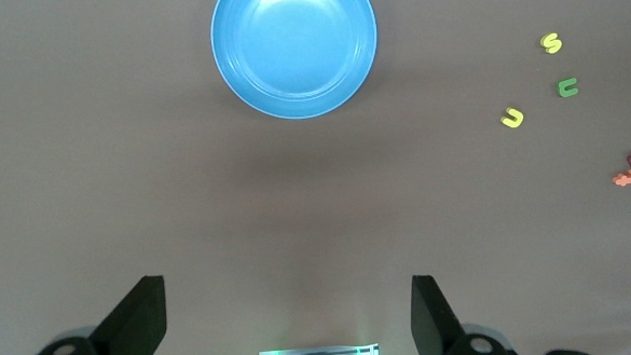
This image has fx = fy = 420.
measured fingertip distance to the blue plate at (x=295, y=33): 39 cm.
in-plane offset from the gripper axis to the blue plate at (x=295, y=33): 2 cm left, then 14 cm up.
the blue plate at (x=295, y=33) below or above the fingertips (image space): Above.
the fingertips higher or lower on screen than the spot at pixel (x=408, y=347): Higher.
